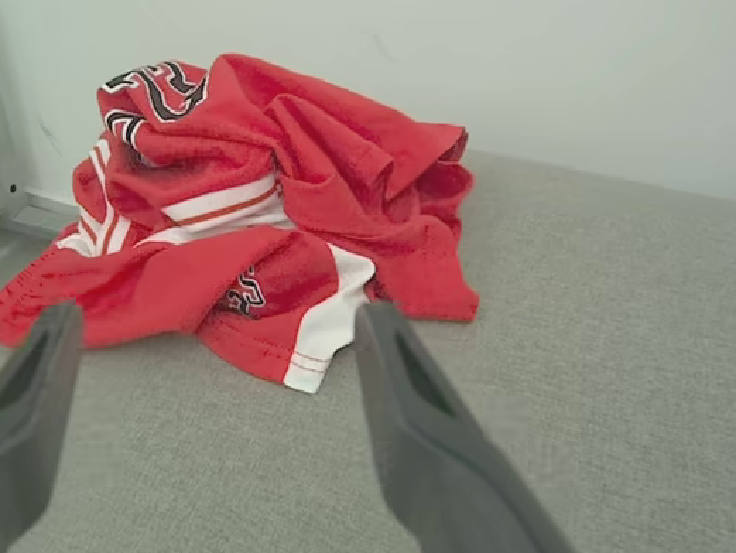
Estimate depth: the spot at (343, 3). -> 64.6 centimetres.
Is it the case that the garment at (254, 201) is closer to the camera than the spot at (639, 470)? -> No.
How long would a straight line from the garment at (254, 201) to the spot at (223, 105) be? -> 5.2 centimetres.
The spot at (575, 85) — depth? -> 63.4 centimetres.
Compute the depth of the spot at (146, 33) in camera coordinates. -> 71.1 centimetres.
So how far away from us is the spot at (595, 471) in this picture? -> 29.1 centimetres.
